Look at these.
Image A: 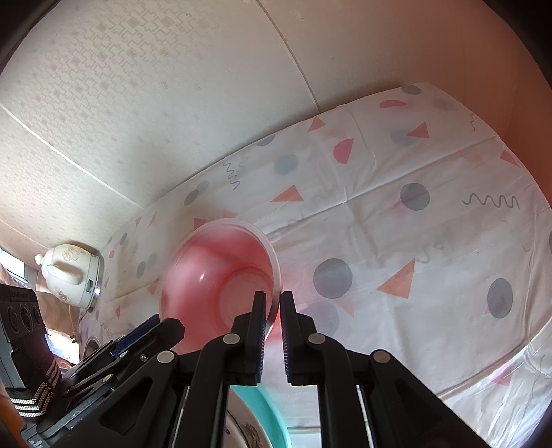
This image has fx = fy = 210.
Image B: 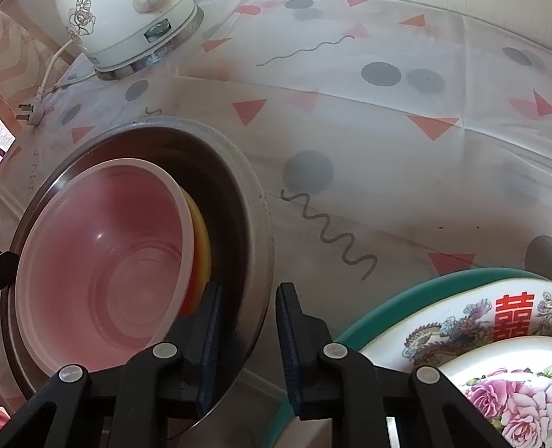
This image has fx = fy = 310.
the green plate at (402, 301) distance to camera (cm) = 13.0
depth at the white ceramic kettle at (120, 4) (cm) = 21.5
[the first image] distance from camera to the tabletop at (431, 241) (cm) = 13.1
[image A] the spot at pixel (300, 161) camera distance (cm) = 22.9
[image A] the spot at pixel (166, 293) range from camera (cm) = 16.6
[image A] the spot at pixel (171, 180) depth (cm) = 35.3
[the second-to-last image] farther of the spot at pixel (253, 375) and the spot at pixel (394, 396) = spot at pixel (253, 375)
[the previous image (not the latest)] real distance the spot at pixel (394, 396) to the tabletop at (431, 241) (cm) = 13.1
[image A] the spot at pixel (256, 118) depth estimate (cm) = 29.2
